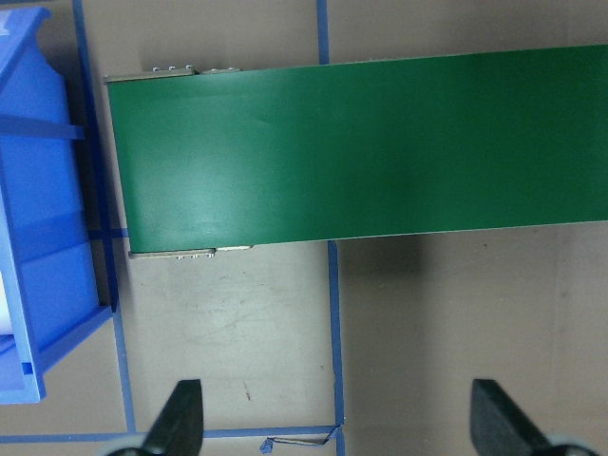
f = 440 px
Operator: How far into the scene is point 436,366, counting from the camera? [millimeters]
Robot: 488 mm
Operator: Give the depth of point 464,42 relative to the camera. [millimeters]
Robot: 431 mm
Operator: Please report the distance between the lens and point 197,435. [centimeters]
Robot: 13.9 cm
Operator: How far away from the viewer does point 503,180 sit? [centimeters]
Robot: 38.5 cm
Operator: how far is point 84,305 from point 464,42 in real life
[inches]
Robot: 18.2 in
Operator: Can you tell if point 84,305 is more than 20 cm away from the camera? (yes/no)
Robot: yes
